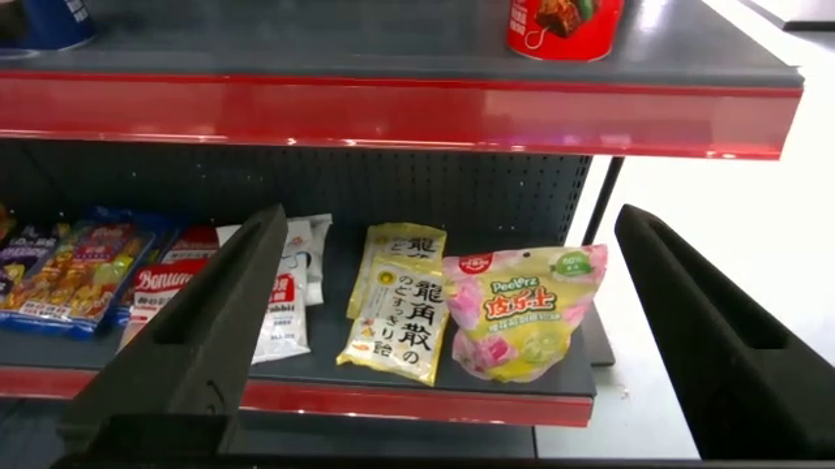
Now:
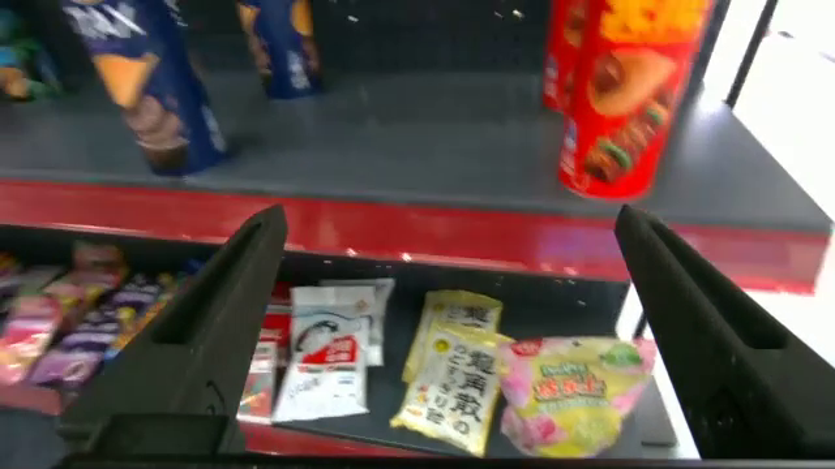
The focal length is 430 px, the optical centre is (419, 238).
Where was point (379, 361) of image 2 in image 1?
[319, 299]
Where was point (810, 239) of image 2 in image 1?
[782, 92]
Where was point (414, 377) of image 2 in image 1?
[358, 312]
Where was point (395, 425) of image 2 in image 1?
[341, 362]
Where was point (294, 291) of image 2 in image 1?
[220, 231]
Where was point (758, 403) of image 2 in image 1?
on the gripper
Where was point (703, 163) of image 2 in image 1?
[665, 28]
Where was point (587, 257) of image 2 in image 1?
[544, 128]
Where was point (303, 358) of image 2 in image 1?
hidden
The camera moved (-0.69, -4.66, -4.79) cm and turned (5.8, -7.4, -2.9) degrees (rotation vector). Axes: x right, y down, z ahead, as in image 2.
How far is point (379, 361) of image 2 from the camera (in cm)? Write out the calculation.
Same point in image 1: (319, 299)
Lens distortion: small
With the camera's turn undone = (319, 299) rotated by (-5.8, 7.4, 2.9) degrees = (371, 339)
Disparity in y = 339 - 361 = -22 px
Pixels from centre = 339 - 238 = 101 px
Depth = (focal length × move down - pixels from centre × move ahead) / disparity = (430 × (-4.66) - 101 × (-4.79)) / (-22) = (-2003.8 - (-483.79)) / (-22) = -1520.01 / (-22) = 69.1 cm
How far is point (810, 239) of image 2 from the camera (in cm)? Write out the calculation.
Same point in image 1: (782, 92)
Lens distortion: small
With the camera's turn undone = (782, 92) rotated by (-5.8, 7.4, 2.9) degrees = (883, 145)
Disparity in y = 145 - 239 = -94 px
Pixels from centre = 145 - 238 = -93 px
Depth = (focal length × move down - pixels from centre × move ahead) / disparity = (430 × (-4.66) - (-93) × (-4.79)) / (-94) = (-2003.8 - 445.47) / (-94) = -2449.27 / (-94) = 26.1 cm
